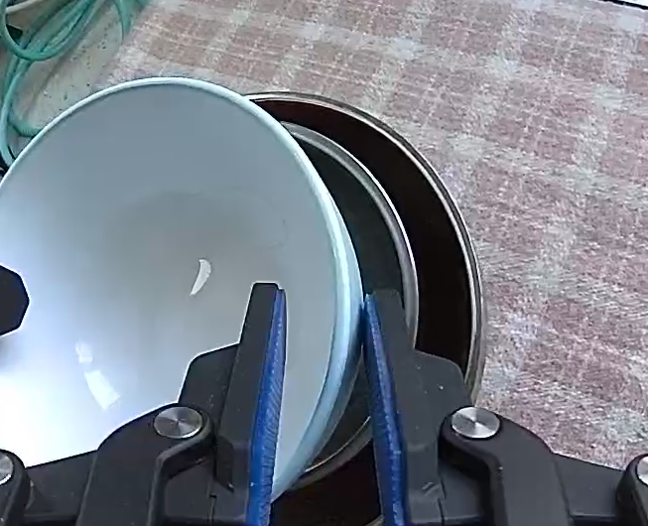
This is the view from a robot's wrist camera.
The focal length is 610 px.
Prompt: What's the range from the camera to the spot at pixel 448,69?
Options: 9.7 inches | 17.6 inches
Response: 9.7 inches

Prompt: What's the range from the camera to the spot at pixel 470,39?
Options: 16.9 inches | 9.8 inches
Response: 9.8 inches

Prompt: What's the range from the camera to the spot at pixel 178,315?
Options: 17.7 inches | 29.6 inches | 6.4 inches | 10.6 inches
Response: 6.4 inches

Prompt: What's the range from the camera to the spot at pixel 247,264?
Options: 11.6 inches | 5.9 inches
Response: 5.9 inches

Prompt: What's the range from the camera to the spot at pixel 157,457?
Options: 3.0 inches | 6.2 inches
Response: 3.0 inches

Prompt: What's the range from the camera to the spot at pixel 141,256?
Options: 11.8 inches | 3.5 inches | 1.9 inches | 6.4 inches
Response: 6.4 inches

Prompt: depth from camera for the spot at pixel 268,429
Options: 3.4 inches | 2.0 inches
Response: 3.4 inches

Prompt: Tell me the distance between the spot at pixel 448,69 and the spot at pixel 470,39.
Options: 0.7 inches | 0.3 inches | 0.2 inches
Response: 0.7 inches

